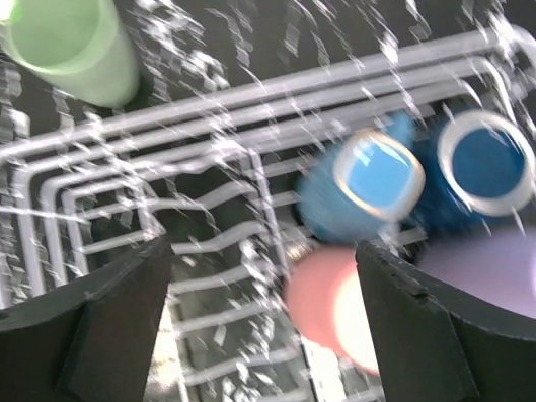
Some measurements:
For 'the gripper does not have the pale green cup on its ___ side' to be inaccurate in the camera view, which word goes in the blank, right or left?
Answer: left
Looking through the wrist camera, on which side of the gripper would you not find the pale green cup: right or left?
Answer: right
